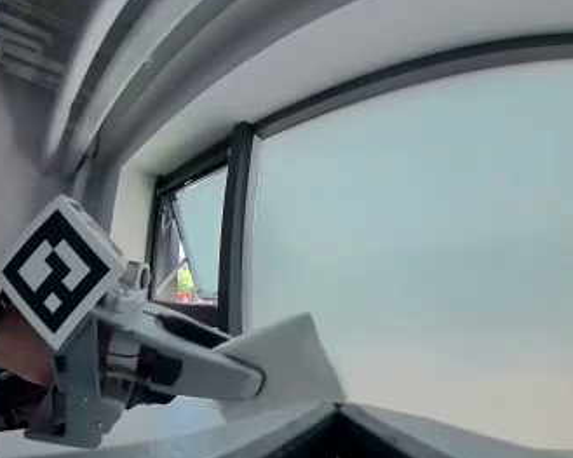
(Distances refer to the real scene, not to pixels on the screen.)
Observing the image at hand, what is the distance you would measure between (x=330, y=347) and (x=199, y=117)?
1134 millimetres

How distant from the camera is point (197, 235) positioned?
1587 millimetres

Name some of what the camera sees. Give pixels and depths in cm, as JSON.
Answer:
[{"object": "packet", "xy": [288, 359], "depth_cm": 19.7}]

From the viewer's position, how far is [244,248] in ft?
3.723

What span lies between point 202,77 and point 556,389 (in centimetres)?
165.0

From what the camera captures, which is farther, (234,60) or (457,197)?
(234,60)

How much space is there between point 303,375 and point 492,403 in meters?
0.696

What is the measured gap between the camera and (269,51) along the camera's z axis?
83.6 centimetres

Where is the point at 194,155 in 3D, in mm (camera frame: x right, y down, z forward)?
(-546, -432, 1560)

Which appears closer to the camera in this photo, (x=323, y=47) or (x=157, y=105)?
(x=323, y=47)

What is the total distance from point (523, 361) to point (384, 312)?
431 mm

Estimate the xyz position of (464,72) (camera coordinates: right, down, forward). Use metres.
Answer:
(0.575, -0.567, 0.723)

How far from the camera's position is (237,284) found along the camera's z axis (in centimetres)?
107.7

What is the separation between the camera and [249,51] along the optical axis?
88.9 centimetres

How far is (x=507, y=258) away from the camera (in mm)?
549

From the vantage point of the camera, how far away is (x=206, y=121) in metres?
1.237

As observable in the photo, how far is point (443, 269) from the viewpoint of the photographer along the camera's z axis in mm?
661

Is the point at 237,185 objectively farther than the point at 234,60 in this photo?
Yes
